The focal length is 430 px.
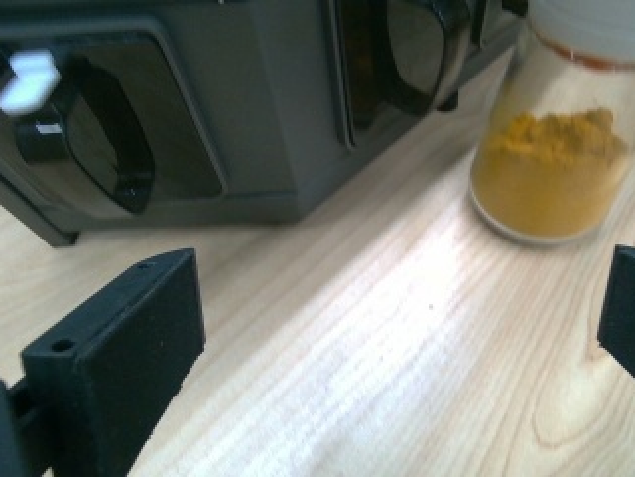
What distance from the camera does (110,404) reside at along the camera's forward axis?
0.065m

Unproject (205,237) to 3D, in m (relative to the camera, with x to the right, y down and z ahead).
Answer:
(-0.054, 0.000, 0.215)

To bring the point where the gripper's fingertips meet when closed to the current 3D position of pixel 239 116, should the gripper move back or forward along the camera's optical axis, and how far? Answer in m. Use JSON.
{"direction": "forward", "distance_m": 0.041}

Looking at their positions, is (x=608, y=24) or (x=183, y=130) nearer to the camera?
(x=608, y=24)

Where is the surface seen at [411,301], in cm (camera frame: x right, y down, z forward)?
(4.2, 2.8, 18.8)

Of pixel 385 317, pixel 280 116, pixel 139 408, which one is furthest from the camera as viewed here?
pixel 385 317

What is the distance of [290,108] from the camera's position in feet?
0.507

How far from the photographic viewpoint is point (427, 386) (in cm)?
16.9

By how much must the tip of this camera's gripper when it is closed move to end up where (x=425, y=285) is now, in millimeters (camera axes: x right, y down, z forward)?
(29, 14, 79)

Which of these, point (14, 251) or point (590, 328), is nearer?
point (590, 328)

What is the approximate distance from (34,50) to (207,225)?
104mm

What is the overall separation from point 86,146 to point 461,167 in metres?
0.170

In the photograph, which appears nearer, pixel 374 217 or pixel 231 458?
pixel 231 458

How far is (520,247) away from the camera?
0.194 m

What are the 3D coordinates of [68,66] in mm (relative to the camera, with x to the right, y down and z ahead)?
(-73, -51, 132)

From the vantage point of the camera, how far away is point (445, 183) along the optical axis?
0.217m

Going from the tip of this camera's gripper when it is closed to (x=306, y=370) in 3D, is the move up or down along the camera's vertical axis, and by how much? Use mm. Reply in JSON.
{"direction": "down", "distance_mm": 48}

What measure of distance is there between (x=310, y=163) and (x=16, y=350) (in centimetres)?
14.9

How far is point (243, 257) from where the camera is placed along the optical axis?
20.6 centimetres

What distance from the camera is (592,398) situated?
0.516 feet

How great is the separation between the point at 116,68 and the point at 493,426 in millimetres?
178

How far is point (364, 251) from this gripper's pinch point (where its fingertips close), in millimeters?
90

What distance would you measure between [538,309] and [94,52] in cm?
18.8

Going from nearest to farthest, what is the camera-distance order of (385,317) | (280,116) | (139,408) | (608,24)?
1. (139,408)
2. (608,24)
3. (280,116)
4. (385,317)

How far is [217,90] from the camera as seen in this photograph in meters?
0.144

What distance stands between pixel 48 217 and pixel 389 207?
0.160 m

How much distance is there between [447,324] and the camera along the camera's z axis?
0.593 ft
